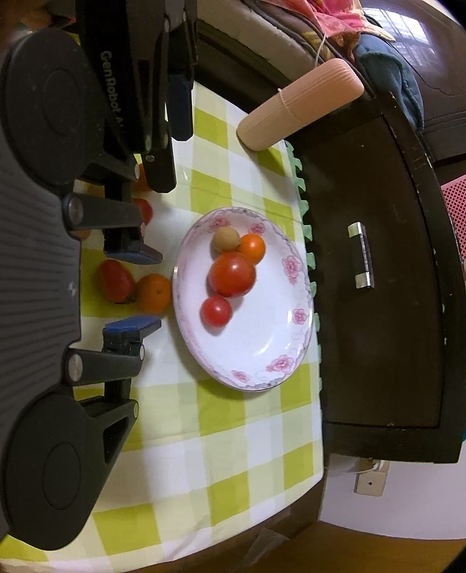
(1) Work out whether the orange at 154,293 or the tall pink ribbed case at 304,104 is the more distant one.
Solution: Between the orange at 154,293 and the tall pink ribbed case at 304,104, the object deeper in the scene is the tall pink ribbed case.
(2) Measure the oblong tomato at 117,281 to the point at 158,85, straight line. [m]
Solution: The oblong tomato at 117,281 and the point at 158,85 are 0.143 m apart.
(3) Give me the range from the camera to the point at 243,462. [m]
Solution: The point at 243,462 sits 0.245 m from the camera.
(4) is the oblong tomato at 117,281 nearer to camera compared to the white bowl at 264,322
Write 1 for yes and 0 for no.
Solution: 1
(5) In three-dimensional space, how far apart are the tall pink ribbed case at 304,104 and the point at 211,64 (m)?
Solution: The distance of the tall pink ribbed case at 304,104 from the point at 211,64 is about 0.172 m.
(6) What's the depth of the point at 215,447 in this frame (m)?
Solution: In this image, the depth of the point at 215,447 is roughly 0.231 m.
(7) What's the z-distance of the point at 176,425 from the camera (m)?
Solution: In this image, the depth of the point at 176,425 is roughly 0.215 m.
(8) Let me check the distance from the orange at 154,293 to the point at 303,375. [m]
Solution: The distance separating the orange at 154,293 and the point at 303,375 is roughly 0.225 m.
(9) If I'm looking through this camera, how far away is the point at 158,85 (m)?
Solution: From the lens, the point at 158,85 is about 0.085 m away.
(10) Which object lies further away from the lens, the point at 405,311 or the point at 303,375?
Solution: Comparing how far the point at 405,311 and the point at 303,375 are from the camera, the farther is the point at 303,375.
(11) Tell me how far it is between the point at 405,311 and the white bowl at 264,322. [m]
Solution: The real-world distance between the point at 405,311 and the white bowl at 264,322 is approximately 0.181 m.
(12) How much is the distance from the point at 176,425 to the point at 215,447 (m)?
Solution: The point at 215,447 lies at a distance from the point at 176,425 of about 0.052 m.
